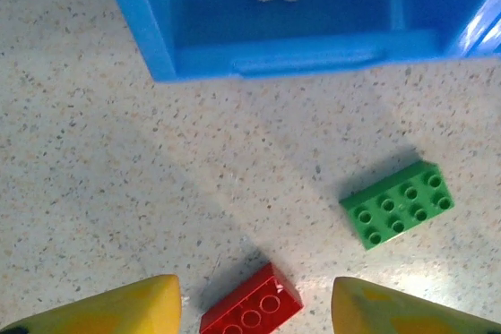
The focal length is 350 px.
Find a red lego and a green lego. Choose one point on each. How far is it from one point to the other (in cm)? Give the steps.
Red lego: at (265, 301), depth ≈ 22.6 cm
Green lego: at (409, 198), depth ≈ 21.7 cm
Difference in the image plane ≈ 11.2 cm
Depth difference = 22.6 - 21.7 = 0.9 cm
Straight-line distance = sqrt(difference in the image plane^2 + depth difference^2) = sqrt(11.2^2 + 0.9^2) = 11.2 cm
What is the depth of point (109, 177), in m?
0.229
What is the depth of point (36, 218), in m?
0.232
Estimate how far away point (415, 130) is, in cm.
23.1
